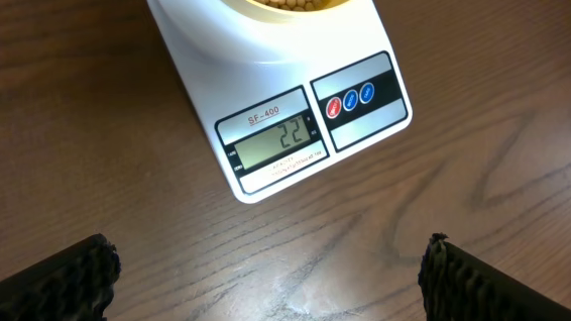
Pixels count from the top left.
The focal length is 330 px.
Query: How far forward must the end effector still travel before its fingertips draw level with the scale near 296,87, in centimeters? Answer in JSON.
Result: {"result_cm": 15.2}
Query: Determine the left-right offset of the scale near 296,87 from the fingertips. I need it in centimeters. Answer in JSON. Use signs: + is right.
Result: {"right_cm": 1.6}
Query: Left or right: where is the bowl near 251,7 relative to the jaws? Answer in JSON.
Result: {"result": "left"}
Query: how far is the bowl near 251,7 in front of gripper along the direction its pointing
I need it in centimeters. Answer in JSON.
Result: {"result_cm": 11.2}
